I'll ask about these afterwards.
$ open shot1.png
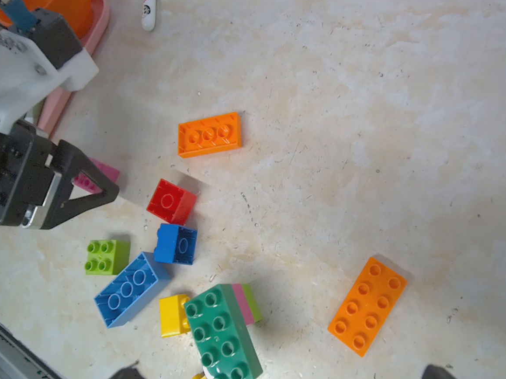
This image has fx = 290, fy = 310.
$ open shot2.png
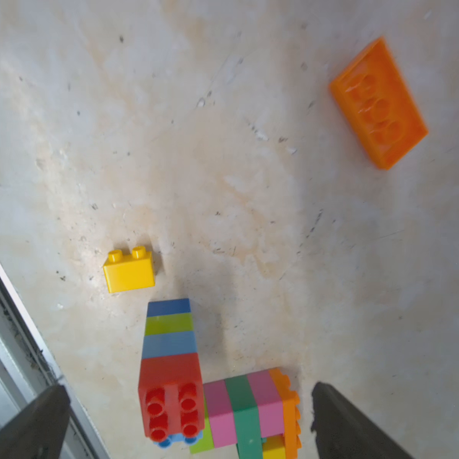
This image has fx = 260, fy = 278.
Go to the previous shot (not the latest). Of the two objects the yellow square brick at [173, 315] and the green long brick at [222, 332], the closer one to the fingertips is the green long brick.
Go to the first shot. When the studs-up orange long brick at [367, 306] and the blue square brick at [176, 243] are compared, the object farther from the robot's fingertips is the blue square brick.
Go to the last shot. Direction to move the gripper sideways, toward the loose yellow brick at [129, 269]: left.
